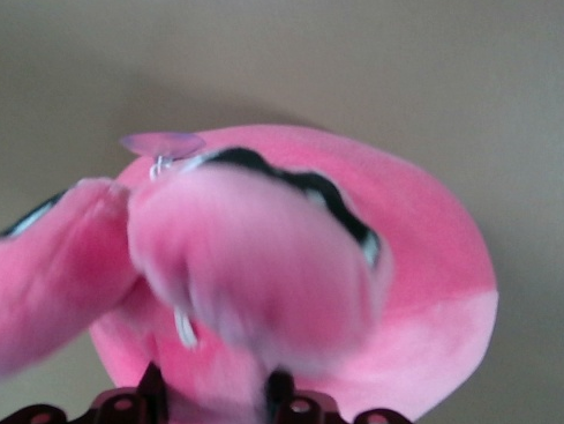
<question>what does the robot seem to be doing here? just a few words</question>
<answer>grasping a pink plush</answer>
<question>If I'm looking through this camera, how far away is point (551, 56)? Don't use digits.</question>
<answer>two hundred twenty-four millimetres</answer>
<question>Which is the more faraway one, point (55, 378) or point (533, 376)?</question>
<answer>point (55, 378)</answer>
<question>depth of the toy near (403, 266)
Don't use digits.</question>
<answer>two hundred ten millimetres</answer>
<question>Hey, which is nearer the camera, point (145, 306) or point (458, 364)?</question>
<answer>point (145, 306)</answer>
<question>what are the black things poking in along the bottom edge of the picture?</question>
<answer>they look like the jaws of the gripper.</answer>
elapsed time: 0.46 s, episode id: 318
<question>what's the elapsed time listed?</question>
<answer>the elapsed time is 0.46 s.</answer>
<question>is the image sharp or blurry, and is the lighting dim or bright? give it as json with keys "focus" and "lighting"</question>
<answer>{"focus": "blurry", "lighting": "dim"}</answer>
